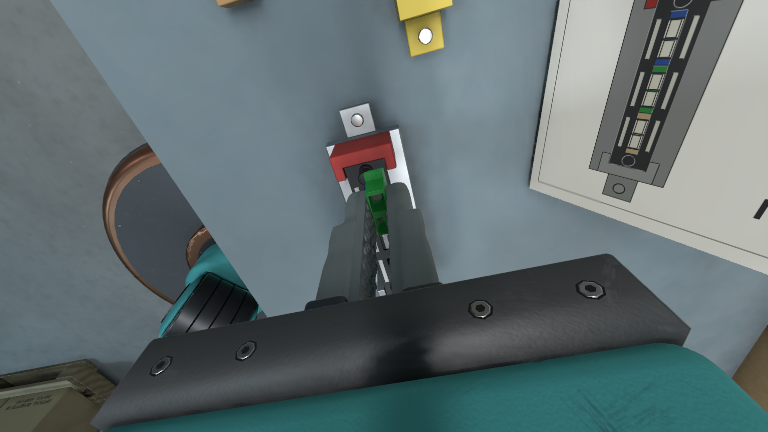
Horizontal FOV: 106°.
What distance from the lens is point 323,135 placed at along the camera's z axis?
9.19 inches

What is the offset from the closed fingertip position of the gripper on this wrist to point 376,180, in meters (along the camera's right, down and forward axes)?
(-0.002, -0.011, -0.006)

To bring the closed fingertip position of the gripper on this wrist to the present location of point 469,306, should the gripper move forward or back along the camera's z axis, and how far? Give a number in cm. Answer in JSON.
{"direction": "back", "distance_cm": 9.4}

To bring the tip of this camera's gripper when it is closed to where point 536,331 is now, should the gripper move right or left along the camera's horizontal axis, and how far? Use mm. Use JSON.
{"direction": "right", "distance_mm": 28}

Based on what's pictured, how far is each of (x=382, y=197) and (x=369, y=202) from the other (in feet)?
0.036

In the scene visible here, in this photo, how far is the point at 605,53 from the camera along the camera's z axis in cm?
17.5

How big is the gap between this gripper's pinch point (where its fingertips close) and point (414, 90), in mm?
111

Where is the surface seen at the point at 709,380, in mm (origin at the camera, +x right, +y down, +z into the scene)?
(44, 22, 39)

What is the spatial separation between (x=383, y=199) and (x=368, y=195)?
0.044ft

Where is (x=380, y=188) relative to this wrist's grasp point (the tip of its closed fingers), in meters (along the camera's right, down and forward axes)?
(0.000, -0.006, -0.015)

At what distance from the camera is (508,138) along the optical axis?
237 millimetres

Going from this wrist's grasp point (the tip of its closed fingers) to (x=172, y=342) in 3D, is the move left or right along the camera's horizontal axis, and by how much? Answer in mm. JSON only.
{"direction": "left", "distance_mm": 50}

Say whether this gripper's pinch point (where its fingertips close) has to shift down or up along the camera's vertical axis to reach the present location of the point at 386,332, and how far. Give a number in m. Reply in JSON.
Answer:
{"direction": "down", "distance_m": 0.030}

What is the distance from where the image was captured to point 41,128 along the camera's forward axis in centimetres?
100.2

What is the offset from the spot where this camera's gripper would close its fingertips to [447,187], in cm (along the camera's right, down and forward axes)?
(5.8, -1.9, 10.7)

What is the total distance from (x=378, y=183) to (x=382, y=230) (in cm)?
2.5

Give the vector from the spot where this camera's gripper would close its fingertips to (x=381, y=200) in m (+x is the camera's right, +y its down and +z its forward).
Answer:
(0.000, -0.001, -0.004)

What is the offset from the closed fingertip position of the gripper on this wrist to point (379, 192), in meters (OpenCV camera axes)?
(0.000, -0.004, -0.016)

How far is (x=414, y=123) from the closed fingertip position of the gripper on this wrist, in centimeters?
10.5

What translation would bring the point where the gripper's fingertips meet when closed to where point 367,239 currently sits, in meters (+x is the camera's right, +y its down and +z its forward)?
(-0.005, 0.016, -0.036)
